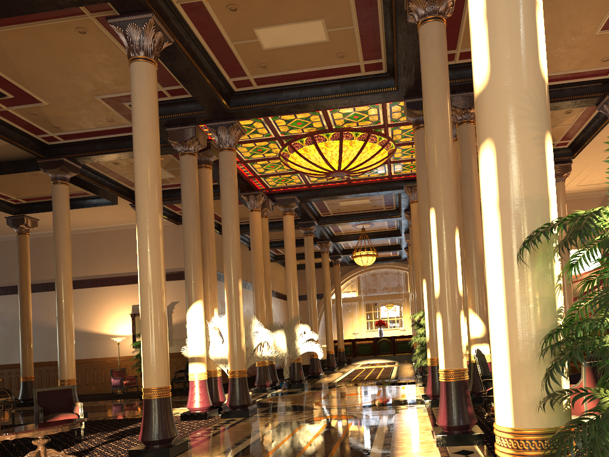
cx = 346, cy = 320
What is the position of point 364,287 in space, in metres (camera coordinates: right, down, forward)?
(1.18, -2.07, 31.94)

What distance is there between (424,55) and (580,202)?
606 inches

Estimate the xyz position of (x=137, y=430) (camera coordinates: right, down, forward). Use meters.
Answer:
(-3.75, 1.99, 9.37)

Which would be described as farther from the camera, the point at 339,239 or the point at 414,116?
the point at 339,239

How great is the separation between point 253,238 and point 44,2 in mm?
8898

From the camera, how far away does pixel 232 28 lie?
784 cm

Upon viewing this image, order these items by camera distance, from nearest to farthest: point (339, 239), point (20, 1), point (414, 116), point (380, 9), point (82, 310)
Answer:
point (20, 1), point (380, 9), point (414, 116), point (82, 310), point (339, 239)

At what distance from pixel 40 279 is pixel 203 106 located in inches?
545

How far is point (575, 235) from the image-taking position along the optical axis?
1841mm

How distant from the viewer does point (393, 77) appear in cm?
951

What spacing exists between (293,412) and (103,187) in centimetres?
861

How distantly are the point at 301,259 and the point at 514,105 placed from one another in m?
26.2

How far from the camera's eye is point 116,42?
794 centimetres

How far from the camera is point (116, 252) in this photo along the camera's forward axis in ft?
64.1

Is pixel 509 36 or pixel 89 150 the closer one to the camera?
pixel 509 36

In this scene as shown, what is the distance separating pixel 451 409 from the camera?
635 cm

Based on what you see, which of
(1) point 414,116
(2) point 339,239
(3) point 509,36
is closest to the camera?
(3) point 509,36

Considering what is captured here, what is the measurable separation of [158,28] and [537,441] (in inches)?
292

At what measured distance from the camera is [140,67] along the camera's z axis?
22.9 ft

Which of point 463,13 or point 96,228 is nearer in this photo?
point 463,13

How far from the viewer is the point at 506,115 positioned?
2.41 meters

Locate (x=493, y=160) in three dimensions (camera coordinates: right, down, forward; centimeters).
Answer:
(69, -76, 245)

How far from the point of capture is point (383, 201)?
18.3m
